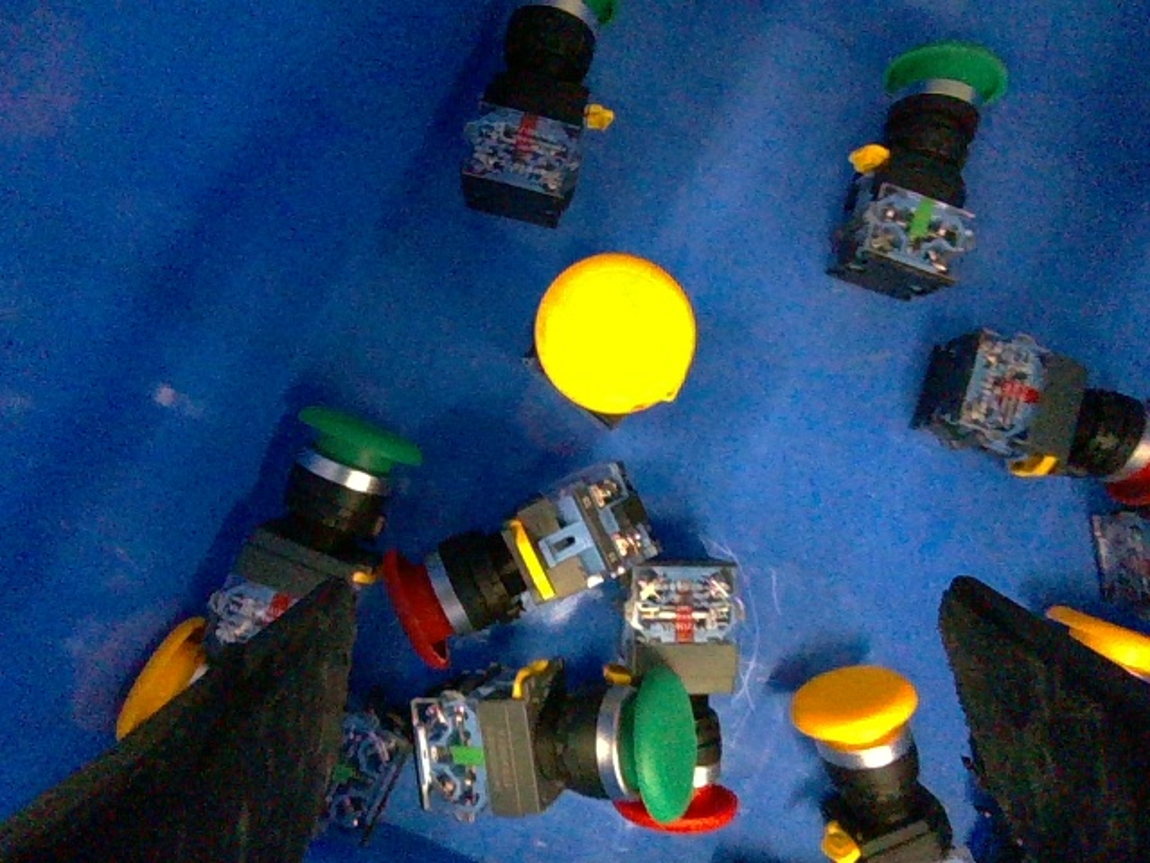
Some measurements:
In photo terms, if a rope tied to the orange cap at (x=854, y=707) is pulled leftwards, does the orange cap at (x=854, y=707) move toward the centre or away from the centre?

toward the centre

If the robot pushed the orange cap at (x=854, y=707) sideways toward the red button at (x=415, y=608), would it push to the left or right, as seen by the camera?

left

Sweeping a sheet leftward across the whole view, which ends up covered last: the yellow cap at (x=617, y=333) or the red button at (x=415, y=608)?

the red button

